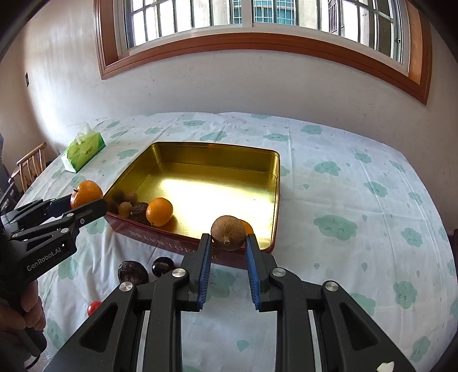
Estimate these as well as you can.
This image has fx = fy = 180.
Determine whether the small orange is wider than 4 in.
no
